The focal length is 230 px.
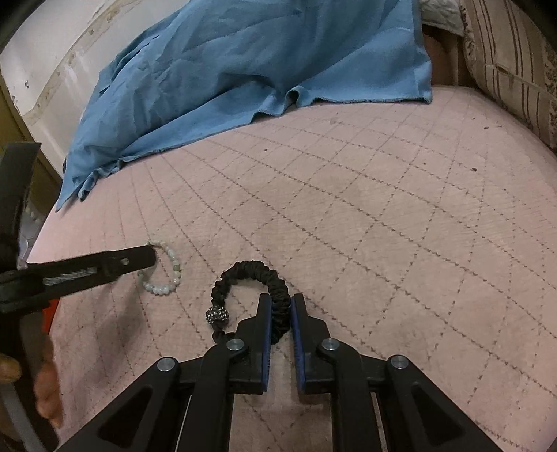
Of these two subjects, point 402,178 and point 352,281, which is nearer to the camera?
point 352,281

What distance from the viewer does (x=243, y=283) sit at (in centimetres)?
13.8

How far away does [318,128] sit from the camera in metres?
0.242

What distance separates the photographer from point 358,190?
159mm

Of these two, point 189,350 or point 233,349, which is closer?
point 233,349

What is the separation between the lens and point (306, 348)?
7.1 cm

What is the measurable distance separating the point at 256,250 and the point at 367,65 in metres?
0.342

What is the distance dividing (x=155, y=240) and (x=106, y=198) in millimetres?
256

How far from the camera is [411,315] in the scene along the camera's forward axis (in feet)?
0.302

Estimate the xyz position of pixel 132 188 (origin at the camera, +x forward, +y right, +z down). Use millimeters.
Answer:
(306, -235, -65)

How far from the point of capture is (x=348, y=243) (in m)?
0.133

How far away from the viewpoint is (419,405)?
4.0cm

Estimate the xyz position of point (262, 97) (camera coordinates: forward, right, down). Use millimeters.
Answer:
(338, -27, -220)

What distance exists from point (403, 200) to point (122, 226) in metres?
0.305

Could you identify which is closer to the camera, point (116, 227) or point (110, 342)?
point (110, 342)

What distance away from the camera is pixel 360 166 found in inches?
6.96

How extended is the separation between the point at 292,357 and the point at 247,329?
0.115 feet

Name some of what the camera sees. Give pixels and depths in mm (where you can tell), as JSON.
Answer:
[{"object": "striped pillow", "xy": [516, 52]}, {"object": "black fabric-covered bracelet", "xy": [246, 273]}, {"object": "dark sparkling bead", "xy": [214, 314], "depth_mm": 122}]
